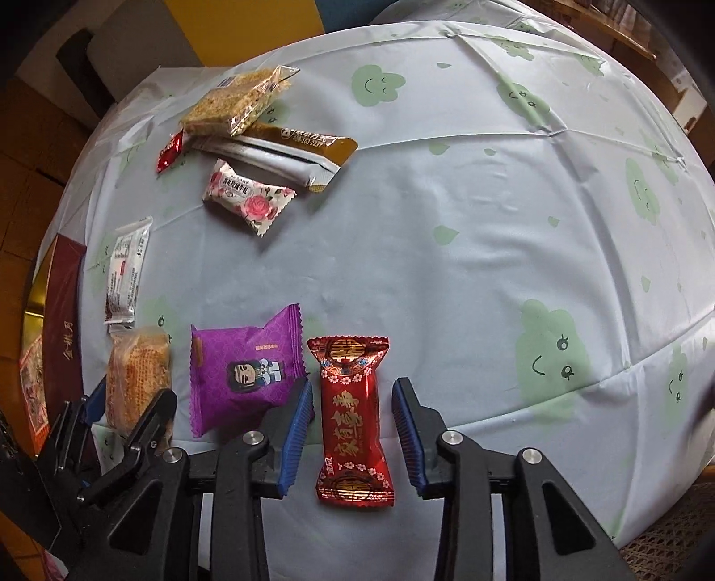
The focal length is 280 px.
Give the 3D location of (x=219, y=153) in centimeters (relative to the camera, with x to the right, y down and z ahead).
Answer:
(-11.0, -13.1, 18.1)

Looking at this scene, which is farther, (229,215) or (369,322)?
(229,215)

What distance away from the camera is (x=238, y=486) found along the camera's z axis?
0.182ft

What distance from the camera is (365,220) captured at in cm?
14.4

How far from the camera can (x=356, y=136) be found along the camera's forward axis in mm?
158

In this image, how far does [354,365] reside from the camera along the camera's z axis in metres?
0.114

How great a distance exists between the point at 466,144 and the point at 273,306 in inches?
6.16

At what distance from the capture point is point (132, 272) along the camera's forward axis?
0.168 m

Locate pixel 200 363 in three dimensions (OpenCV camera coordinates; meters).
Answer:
(-0.068, 0.023, 0.108)

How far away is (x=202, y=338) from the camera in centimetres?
11.2

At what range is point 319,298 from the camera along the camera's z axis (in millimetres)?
141

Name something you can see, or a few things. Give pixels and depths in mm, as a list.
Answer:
- pale cloth (469, 250): 129 mm
- red foil candy bar (353, 425): 107 mm
- purple packet (244, 371): 110 mm

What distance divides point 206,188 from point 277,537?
247 mm

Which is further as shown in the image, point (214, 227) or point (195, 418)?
point (214, 227)

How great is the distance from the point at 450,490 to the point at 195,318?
0.538 feet

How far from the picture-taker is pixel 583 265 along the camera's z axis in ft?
0.369

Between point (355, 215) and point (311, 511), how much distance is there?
164 mm

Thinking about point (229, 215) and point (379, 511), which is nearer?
point (379, 511)
